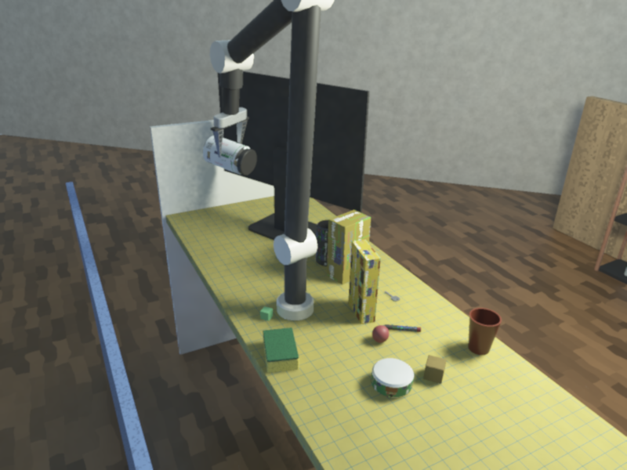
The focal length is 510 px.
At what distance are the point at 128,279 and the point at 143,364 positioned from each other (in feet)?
2.208

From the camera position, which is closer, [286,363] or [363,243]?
[286,363]

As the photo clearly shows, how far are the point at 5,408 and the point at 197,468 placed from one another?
0.755 metres

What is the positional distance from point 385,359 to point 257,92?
899 millimetres

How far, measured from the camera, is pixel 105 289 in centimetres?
245.5

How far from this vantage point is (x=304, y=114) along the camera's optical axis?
1.013 m

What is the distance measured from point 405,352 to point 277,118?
78.9 cm

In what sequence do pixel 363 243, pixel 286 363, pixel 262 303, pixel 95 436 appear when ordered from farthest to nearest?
1. pixel 95 436
2. pixel 262 303
3. pixel 363 243
4. pixel 286 363

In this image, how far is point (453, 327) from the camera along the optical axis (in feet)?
4.025

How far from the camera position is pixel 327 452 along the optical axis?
2.951 ft

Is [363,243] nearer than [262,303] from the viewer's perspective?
Yes

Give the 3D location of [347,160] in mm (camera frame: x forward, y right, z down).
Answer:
(1430, 96, -208)

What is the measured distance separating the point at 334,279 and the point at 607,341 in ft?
4.760

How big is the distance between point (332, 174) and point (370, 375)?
62.6 centimetres

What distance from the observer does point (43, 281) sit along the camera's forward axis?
2.507 metres

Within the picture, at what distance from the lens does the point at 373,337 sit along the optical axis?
1.161m

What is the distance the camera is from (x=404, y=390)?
1011 mm

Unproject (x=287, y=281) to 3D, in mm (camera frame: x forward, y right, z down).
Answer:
(1217, -63, 111)

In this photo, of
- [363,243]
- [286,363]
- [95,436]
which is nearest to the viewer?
[286,363]

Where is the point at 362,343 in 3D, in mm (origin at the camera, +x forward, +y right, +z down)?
(1169, 112, 249)

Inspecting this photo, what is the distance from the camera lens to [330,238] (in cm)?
136.8

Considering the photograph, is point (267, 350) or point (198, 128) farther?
point (198, 128)

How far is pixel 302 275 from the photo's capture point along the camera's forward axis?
3.958 ft
